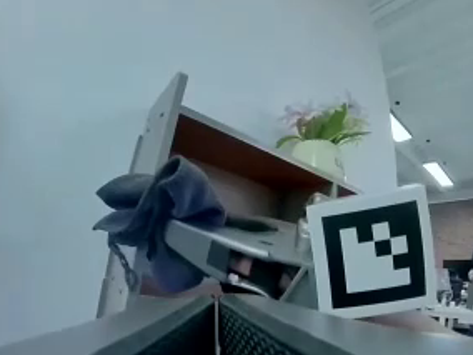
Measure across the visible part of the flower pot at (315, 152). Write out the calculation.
Actual size: about 9.9 cm
Edge pixels: (297, 142), (342, 164)
Size in pixels = sqrt((342 - 297)^2 + (164 - 142)^2) = 50 px
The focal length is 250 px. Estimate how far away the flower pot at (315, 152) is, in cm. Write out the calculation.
Distance from the camera = focal length * actual size / size in pixels = 250 * 9.9 / 50 = 49.5 cm
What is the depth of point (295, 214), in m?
0.485
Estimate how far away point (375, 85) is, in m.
1.045
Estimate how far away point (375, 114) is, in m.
0.967
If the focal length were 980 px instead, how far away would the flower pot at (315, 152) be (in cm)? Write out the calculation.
Distance from the camera = focal length * actual size / size in pixels = 980 * 9.9 / 50 = 194.0 cm
